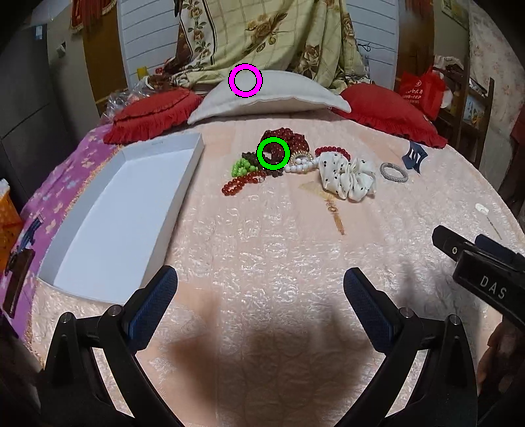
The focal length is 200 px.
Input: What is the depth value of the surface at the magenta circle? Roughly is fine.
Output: 50 centimetres.
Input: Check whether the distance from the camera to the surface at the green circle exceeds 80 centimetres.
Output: No.
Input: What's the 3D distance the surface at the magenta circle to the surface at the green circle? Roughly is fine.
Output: 32 centimetres.
